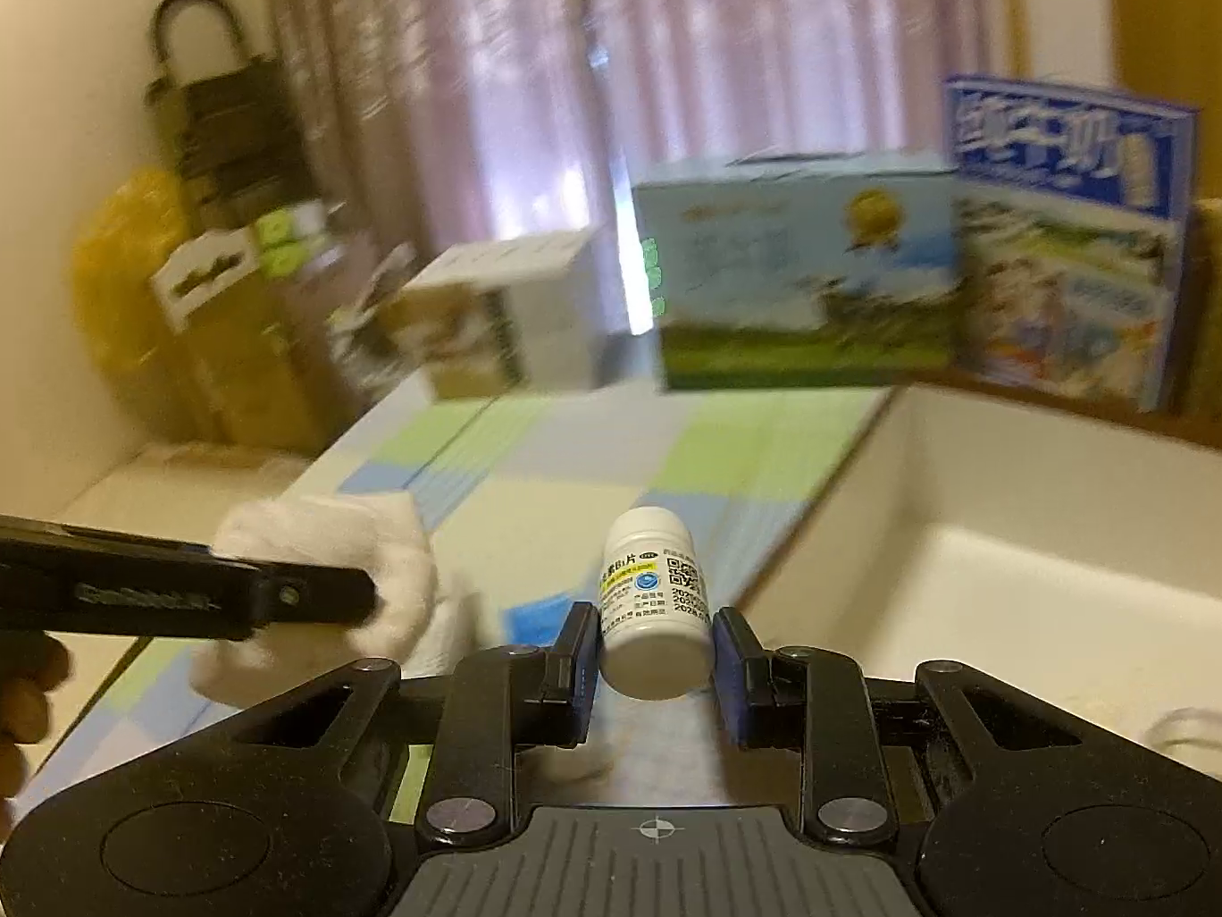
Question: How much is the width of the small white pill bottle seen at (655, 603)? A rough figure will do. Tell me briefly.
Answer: Something like 1 inch.

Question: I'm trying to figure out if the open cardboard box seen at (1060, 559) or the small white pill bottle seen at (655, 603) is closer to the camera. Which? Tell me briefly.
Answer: That's the small white pill bottle.

